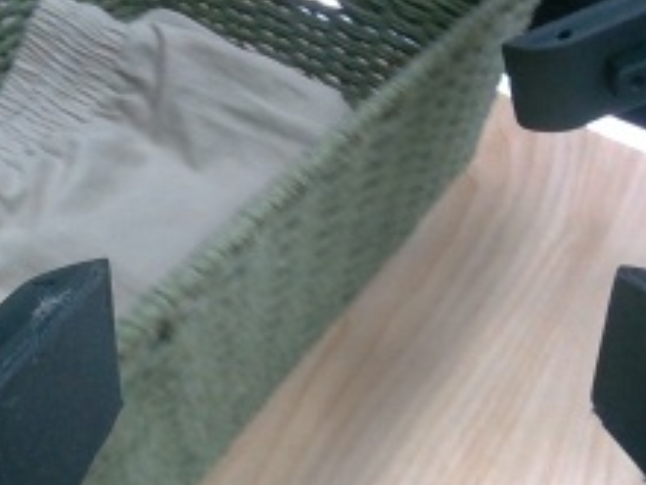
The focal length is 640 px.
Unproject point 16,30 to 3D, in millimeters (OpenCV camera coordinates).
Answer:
(-180, -124, 374)

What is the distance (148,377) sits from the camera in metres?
0.150

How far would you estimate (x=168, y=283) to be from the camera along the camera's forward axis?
0.143 meters

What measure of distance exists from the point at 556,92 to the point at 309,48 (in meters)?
0.277

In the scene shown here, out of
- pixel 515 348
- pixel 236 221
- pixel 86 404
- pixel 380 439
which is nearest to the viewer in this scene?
pixel 86 404

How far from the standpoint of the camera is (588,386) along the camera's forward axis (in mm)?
278

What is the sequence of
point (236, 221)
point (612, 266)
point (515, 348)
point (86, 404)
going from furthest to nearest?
point (612, 266)
point (515, 348)
point (236, 221)
point (86, 404)

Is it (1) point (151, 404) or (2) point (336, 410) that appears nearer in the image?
(1) point (151, 404)

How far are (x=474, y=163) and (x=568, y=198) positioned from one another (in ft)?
0.182

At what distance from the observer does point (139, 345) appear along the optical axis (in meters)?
0.137

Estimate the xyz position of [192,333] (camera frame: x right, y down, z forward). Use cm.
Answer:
(-3.3, 2.3, 16.0)

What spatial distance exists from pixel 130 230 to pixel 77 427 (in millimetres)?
211

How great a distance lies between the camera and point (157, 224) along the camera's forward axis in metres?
0.294

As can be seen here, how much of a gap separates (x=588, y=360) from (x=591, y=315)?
2.7cm

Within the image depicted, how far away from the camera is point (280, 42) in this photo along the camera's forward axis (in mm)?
403

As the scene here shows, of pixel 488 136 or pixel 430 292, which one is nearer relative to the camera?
pixel 430 292

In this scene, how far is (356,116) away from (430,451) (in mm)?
137

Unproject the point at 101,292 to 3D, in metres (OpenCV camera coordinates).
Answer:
(-0.032, 0.007, 0.090)

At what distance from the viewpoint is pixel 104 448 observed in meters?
0.144

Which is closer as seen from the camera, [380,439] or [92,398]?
[92,398]

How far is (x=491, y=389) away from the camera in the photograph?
27.2 cm

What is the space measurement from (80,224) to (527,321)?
207mm

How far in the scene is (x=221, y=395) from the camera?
0.204 meters
